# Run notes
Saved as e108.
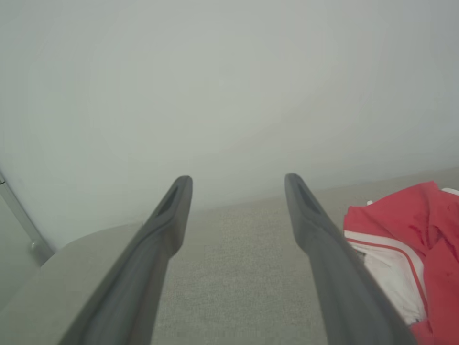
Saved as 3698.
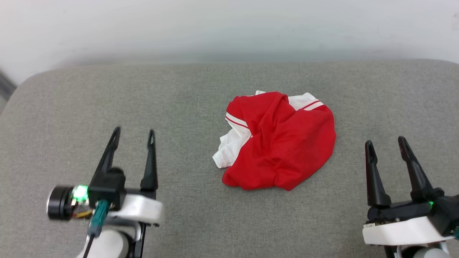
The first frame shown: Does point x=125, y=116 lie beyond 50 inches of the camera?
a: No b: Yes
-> a: No
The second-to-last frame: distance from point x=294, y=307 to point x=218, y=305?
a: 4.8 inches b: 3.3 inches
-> b: 3.3 inches
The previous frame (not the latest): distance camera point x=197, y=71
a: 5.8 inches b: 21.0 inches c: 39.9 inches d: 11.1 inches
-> b: 21.0 inches
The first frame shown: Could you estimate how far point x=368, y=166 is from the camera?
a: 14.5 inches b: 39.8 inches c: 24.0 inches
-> c: 24.0 inches
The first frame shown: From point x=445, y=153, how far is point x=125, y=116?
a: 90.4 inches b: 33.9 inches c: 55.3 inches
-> b: 33.9 inches
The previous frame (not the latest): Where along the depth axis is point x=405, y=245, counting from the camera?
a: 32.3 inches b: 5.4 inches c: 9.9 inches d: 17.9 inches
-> c: 9.9 inches
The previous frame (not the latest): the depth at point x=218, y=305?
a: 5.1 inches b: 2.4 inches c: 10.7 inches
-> c: 10.7 inches
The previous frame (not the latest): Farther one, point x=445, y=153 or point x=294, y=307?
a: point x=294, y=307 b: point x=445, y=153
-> b: point x=445, y=153
